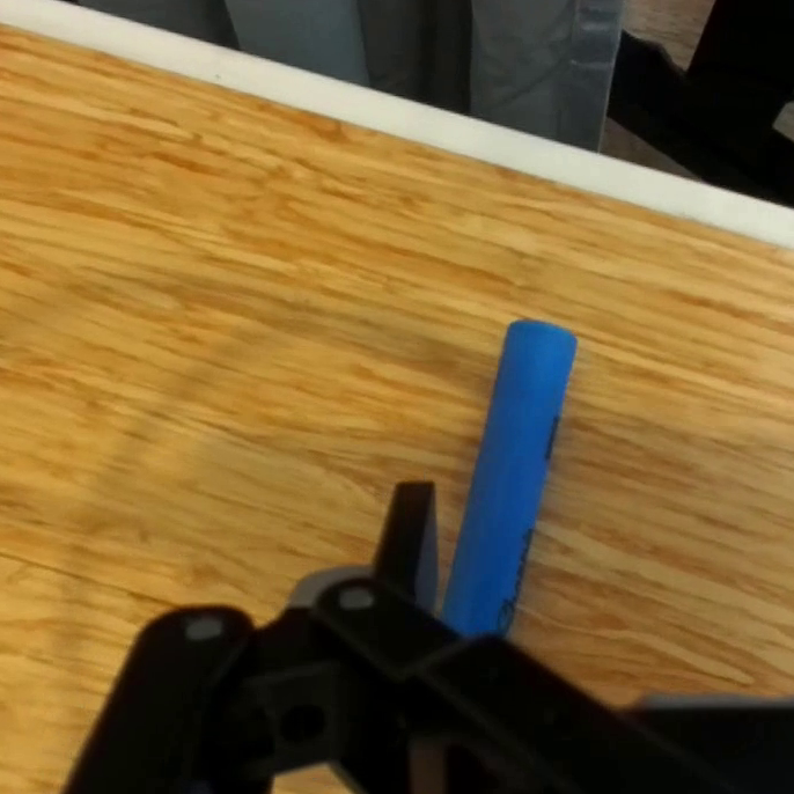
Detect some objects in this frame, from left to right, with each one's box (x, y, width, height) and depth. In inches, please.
gray fabric bin: [81, 0, 543, 149], 18.6 in
blue cylindrical marker: [442, 321, 134, 314], 7.6 in

